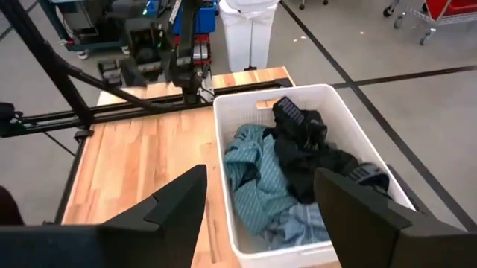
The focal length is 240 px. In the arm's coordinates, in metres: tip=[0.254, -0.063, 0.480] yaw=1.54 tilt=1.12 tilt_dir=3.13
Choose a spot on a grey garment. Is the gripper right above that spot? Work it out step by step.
Grey garment: pixel (297, 229)
Where the gripper would land: below the image
Offset right in the image: about 0.079 m
Offset up in the image: about 0.111 m
Image right, in the arm's axes = (cos(yaw), sin(yaw)) = (cos(1.54), sin(1.54)) = (0.031, 1.000)
Image up, in the arm's axes = (-sin(yaw), cos(yaw)) = (-1.000, 0.031)
Move = offset right * image right + offset up * image up = 0.079 * (0.031, 1.000) + 0.111 * (-1.000, 0.031) = (-0.109, 0.082) m
Goal = tip + move = (0.254, -0.063) + (-0.109, 0.082) = (0.145, 0.019) m
Length of the move = sqrt((-0.109)^2 + 0.082^2) = 0.136 m
Lined up (within 0.02 m)? 0.136 >= 0.02, so no
